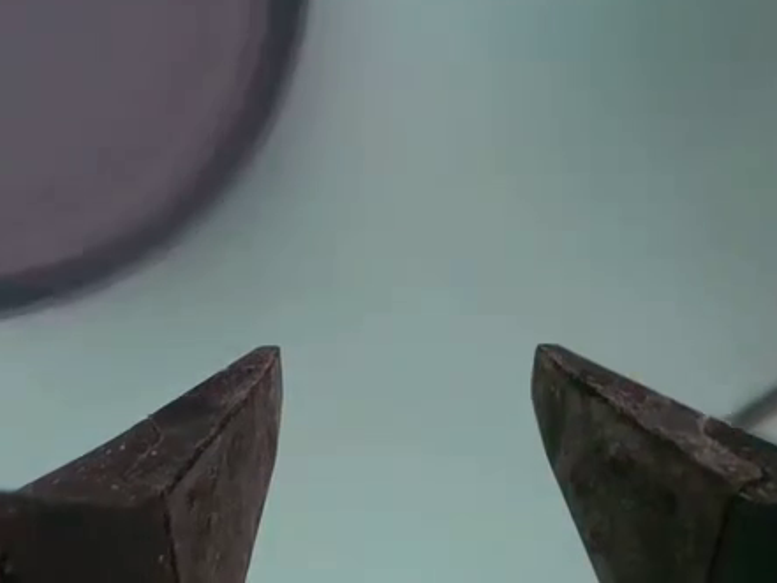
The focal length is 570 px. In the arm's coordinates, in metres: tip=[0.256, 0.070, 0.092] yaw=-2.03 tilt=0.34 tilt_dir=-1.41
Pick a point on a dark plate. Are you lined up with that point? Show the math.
Dark plate: at (41, 87)
Going straight down, the gripper lands at: (320, 284)
Offset right in the picture ~ -0.083 m
Offset up in the picture ~ 0.065 m
Picture right, in the arm's axes = (cos(yaw), sin(yaw)) = (cos(-2.03), sin(-2.03)) = (-0.443, -0.896)
Picture up, in the arm's axes = (-sin(yaw), cos(yaw)) = (0.896, -0.443)
Move = offset right * picture right + offset up * picture up = -0.083 * (-0.443, -0.896) + 0.065 * (0.896, -0.443) = (0.095, 0.046) m
Target = tip + move = (0.256, 0.070) + (0.095, 0.046) = (0.351, 0.116) m
Length of the move = sqrt(0.095**2 + 0.046**2) = 0.106 m
Lined up (within 0.02 m)? 0.106 >= 0.02, so no
